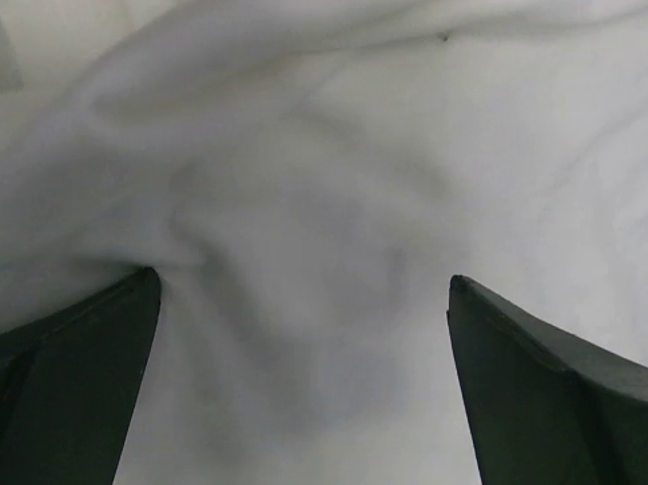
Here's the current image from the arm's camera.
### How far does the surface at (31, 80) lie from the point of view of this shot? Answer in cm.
Its depth is about 12.5 cm.

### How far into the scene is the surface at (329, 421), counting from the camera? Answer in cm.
I'd estimate 19.3 cm.

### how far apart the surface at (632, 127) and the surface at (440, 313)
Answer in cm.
They're about 11.1 cm apart.

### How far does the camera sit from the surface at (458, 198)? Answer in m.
It's 0.186 m away.

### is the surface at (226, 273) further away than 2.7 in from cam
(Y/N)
Y.

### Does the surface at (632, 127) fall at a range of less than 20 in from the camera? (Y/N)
Y.

